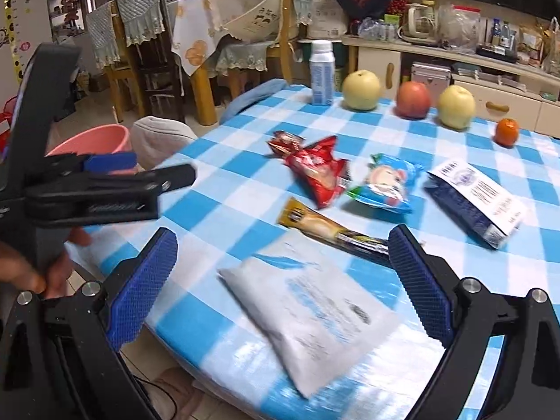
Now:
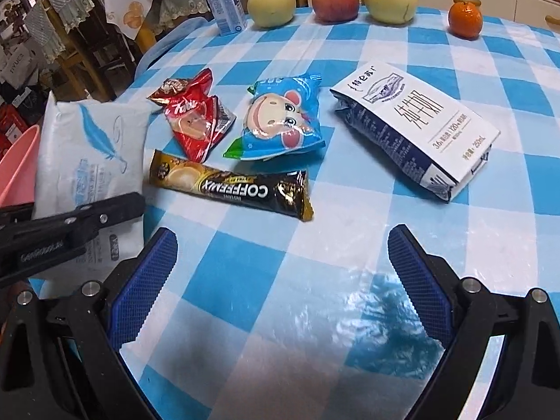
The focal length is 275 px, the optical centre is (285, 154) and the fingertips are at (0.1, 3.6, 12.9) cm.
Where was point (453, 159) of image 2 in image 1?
[503, 222]
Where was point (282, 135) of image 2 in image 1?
[386, 196]
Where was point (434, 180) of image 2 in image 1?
[493, 234]
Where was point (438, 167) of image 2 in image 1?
[495, 226]
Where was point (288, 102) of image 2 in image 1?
[397, 175]
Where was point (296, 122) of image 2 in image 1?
[399, 190]
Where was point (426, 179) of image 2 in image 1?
[487, 233]
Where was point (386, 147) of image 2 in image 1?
[465, 214]
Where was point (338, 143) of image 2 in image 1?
[429, 208]
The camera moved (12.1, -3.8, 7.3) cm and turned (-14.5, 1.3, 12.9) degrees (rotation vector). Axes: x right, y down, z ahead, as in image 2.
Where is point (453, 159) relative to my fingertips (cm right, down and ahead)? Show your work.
Same point in image 1: (503, 222)
Lens distortion: too large to triangulate
Estimated depth ≈ 14.5 cm
Right of the camera ≈ 10.2 cm
Down from the camera ≈ 0.3 cm
Offset = (right, down, depth) − fingertips = (10.2, 0.3, 14.5) − (0.1, 3.6, 12.9) = (10.1, -3.3, 1.6) cm
Would the fingertips close on that exact spot? no
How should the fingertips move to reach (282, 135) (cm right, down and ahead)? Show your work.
Same point in image 1: (386, 196)
Lens distortion: too large to triangulate
Estimated depth ≈ 20.0 cm
Right of the camera = (x − centre x) × depth ÷ focal length = (282 − 285) × 20.0 ÷ 275 = -0.2 cm
Down from the camera = (y − centre y) × depth ÷ focal length = (135 − 154) × 20.0 ÷ 275 = -1.4 cm
Offset = (right, down, depth) − fingertips = (-0.2, -1.4, 20.0) − (0.1, 3.6, 12.9) = (-0.3, -5.0, 7.1) cm
Would the fingertips close on that exact spot? no
